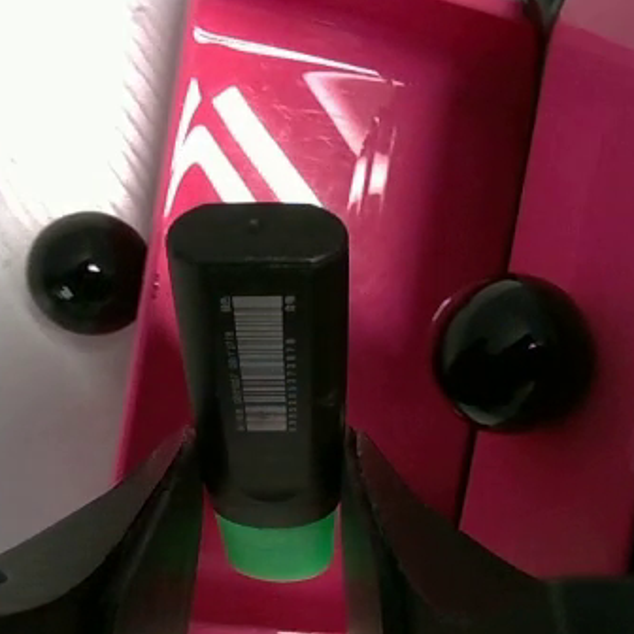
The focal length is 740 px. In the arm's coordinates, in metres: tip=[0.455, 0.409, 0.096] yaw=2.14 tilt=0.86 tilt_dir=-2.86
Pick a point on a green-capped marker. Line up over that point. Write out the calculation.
Green-capped marker: pixel (259, 272)
Spot straight below the gripper: (273, 446)
Error right in the image ≈ -0.015 m
Error up in the image ≈ 0.032 m
Image right, in the arm's axes = (cos(yaw), sin(yaw)) = (cos(2.14), sin(2.14)) = (-0.539, 0.842)
Image up, in the arm's axes = (-sin(yaw), cos(yaw)) = (-0.842, -0.539)
Move = error right × image right + error up × image up = -0.015 × (-0.539, 0.842) + 0.032 × (-0.842, -0.539) = (-0.019, -0.030) m
Goal = tip + move = (0.455, 0.409) + (-0.019, -0.030) = (0.436, 0.379) m
Length of the move = √((-0.019)² + (-0.030)²) = 0.036 m
Lined up before moving (within 0.02 m)? 0.036 ≥ 0.02, so no
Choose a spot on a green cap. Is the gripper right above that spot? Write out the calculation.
Green cap: pixel (276, 555)
Spot straight below the gripper: (273, 446)
Error right in the image ≈ 0.000 m
Error up in the image ≈ -0.021 m
Image right, in the arm's axes = (cos(yaw), sin(yaw)) = (cos(2.14), sin(2.14)) = (-0.539, 0.842)
Image up, in the arm's axes = (-sin(yaw), cos(yaw)) = (-0.842, -0.539)
Move = error right × image right + error up × image up = 0.000 × (-0.539, 0.842) + (-0.021) × (-0.842, -0.539) = (0.018, 0.011) m
Goal = tip + move = (0.455, 0.409) + (0.018, 0.011) = (0.473, 0.420) m
Length of the move = √(0.018² + 0.011²) = 0.021 m
Lined up (within 0.02 m)? 0.021 ≥ 0.02, so no
